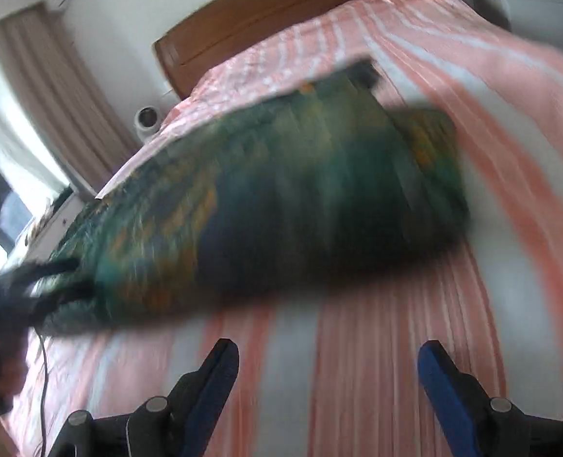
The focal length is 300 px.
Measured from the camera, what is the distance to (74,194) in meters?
2.298

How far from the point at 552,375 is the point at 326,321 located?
0.105m

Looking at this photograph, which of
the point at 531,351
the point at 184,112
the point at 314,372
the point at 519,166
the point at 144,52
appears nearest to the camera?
the point at 531,351

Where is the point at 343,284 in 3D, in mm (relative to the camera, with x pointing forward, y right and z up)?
(148, 32, -29)

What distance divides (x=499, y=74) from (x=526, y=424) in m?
0.384

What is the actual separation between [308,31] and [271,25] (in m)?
0.392

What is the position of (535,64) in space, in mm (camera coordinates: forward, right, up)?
(232, 305, 229)

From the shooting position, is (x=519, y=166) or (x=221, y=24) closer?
(x=519, y=166)

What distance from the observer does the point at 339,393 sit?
0.107 meters

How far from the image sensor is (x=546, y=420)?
1.72 inches

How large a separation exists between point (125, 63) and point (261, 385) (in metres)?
2.929

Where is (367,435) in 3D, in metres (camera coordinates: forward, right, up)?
(0.088, 0.030, -0.077)

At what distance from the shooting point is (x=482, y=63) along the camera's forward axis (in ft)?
0.998

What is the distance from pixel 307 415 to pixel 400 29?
117.1 cm

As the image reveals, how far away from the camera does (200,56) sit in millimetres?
1787

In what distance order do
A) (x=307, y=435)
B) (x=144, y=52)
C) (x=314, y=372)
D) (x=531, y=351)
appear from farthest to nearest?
(x=144, y=52) → (x=314, y=372) → (x=307, y=435) → (x=531, y=351)

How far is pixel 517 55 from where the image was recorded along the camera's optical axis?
0.270m

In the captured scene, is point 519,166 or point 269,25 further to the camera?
point 269,25

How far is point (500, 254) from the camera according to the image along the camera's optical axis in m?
0.110

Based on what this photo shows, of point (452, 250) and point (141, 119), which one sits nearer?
point (452, 250)

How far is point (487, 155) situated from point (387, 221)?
113mm

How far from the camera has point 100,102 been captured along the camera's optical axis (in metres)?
2.384

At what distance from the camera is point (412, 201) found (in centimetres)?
13.3
